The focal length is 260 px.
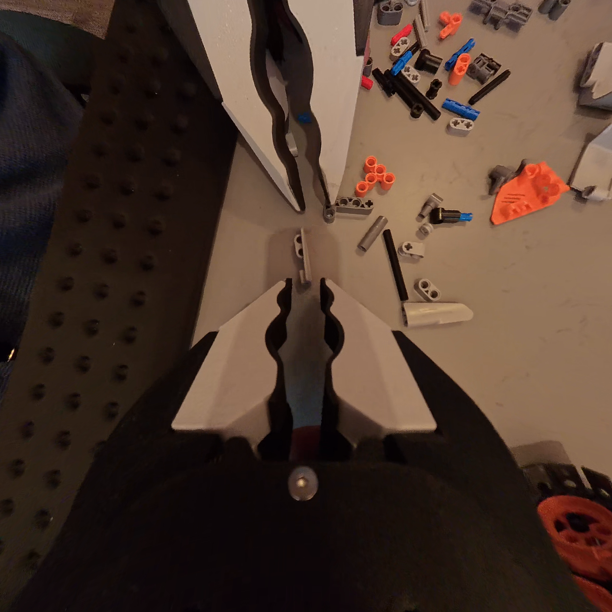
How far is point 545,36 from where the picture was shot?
0.17 m

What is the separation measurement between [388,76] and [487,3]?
79 mm

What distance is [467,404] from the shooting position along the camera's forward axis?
0.227ft

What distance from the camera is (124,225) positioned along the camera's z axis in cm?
15.5

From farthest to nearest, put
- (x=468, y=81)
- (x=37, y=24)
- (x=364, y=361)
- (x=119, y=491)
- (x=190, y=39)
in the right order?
(x=37, y=24) → (x=468, y=81) → (x=190, y=39) → (x=364, y=361) → (x=119, y=491)

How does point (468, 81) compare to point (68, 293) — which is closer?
point (68, 293)

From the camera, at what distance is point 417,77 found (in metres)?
0.17

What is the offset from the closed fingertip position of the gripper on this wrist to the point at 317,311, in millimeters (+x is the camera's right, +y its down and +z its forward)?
(7, 18, 13)

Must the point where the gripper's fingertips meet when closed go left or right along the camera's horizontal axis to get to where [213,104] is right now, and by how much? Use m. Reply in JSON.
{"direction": "left", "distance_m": 0.059}

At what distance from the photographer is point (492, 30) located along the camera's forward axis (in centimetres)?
17.6

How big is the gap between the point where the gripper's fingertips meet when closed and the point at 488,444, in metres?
0.11

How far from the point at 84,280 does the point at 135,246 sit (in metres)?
0.04

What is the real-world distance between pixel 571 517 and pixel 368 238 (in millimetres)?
177

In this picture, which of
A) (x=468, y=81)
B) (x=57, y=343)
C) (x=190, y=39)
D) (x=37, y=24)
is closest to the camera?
(x=190, y=39)

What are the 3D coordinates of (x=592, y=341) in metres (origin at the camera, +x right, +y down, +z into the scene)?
(0.173, 0.022, 0.155)

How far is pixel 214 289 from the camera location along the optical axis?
6.69 inches

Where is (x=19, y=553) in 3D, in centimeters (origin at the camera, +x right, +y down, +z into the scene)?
(-15.5, 13.4, 13.9)

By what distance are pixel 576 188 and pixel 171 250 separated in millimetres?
253

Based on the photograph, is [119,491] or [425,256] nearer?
[119,491]

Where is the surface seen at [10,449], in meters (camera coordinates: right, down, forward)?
(-0.167, 0.081, 0.145)

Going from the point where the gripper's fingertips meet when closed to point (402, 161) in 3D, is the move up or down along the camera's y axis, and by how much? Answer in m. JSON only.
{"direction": "up", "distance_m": 0.082}

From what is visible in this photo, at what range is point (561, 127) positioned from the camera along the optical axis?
0.17 m

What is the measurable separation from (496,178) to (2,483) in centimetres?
34.2

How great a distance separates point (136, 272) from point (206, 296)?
41 millimetres

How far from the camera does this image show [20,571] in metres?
0.14

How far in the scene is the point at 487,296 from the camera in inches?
6.34

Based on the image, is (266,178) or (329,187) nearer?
(329,187)
